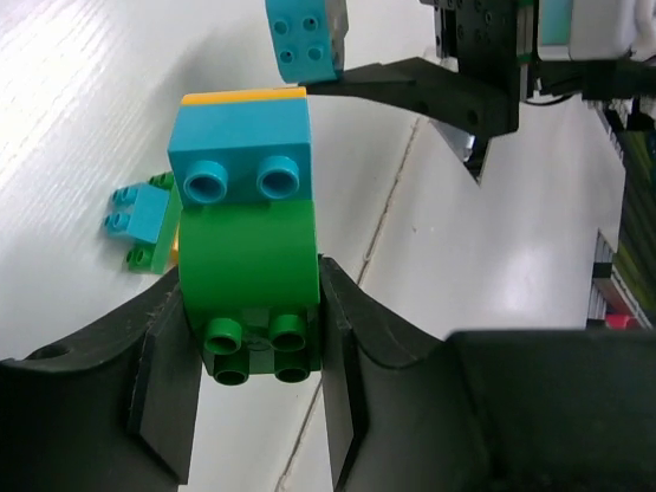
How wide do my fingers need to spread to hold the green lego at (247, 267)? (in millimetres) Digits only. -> 32
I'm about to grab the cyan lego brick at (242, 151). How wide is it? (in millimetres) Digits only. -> 31
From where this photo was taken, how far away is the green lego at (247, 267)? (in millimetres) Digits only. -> 107
